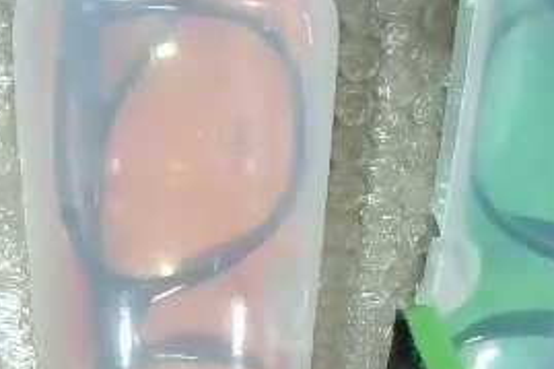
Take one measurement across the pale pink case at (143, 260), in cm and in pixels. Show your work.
Physical size ≈ 6.6 cm
Edges: (29, 260), (320, 260)
Size in the image = 320 - 29 = 291 px
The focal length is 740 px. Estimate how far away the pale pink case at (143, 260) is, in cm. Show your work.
Depth = focal length × physical size / size in the image = 740 × 6.6 / 291 = 16.8 cm
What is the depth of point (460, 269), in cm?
14.8
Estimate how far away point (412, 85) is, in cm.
15.6
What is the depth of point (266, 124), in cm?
15.8
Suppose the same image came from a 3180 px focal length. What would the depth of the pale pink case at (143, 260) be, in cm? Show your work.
Depth = focal length × physical size / size in the image = 3180 × 6.6 / 291 = 72.1 cm
